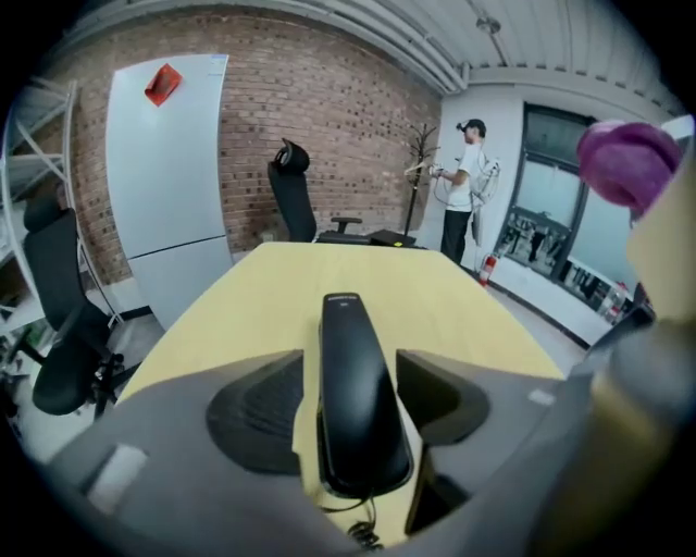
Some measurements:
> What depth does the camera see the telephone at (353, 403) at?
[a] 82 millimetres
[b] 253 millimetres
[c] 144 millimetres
[a]
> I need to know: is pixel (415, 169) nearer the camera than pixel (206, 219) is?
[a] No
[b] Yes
[a]
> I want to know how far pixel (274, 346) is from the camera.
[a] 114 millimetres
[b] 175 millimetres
[b]
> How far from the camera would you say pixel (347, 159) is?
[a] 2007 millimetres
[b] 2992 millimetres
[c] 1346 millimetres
[c]
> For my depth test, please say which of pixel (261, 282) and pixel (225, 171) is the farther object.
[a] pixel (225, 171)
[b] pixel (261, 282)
[a]
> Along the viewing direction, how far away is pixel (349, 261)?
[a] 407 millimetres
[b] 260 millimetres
[a]
